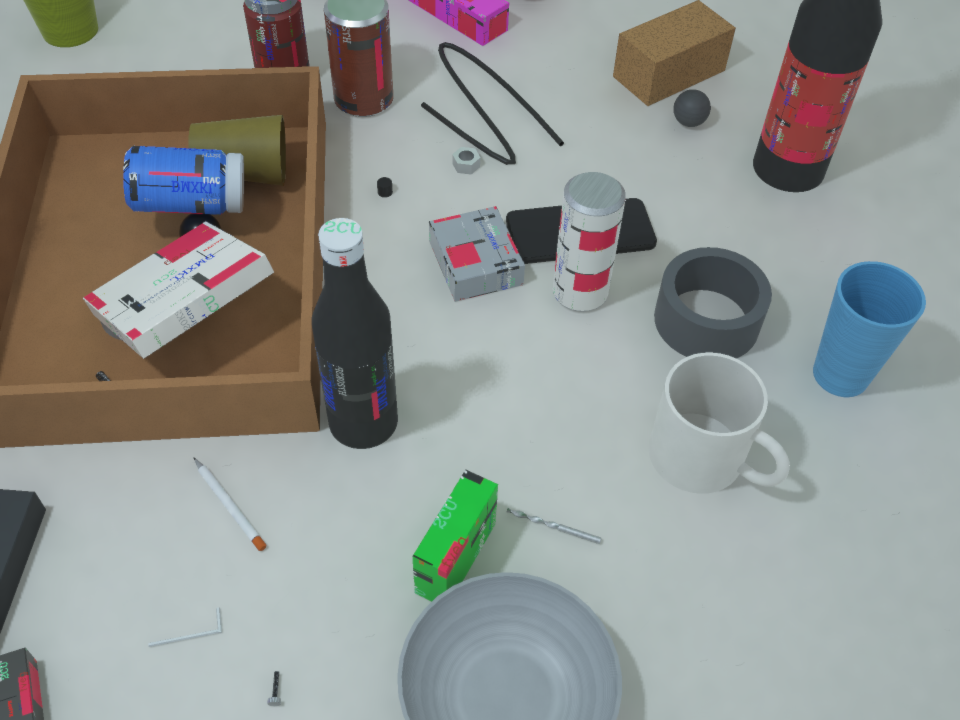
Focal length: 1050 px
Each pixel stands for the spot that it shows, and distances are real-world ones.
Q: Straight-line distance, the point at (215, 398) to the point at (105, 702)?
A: 10 inches
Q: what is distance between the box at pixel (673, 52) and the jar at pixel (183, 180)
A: 21 inches
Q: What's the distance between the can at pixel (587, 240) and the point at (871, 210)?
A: 14 inches
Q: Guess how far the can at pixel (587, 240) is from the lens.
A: 36 inches
